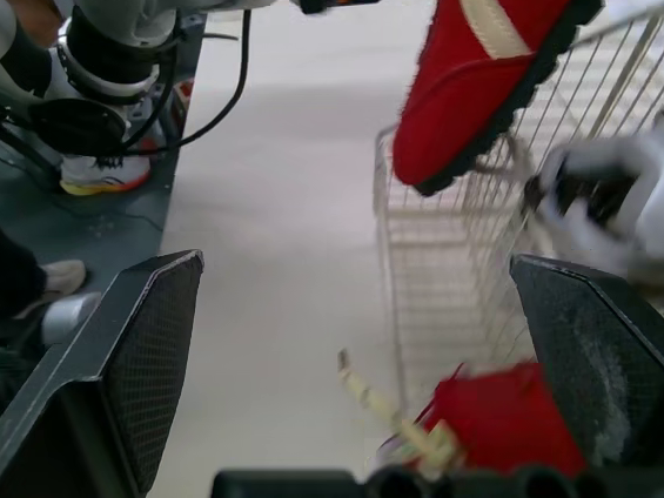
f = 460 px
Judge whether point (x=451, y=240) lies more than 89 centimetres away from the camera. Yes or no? No.
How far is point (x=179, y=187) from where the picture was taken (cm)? 41.2 centimetres.
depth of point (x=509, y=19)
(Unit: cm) 16.3 centimetres.
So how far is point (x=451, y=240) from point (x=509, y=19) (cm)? 20.9 centimetres.
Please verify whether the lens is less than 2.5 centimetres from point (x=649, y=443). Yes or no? No.
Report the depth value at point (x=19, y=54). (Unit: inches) 11.9 inches.
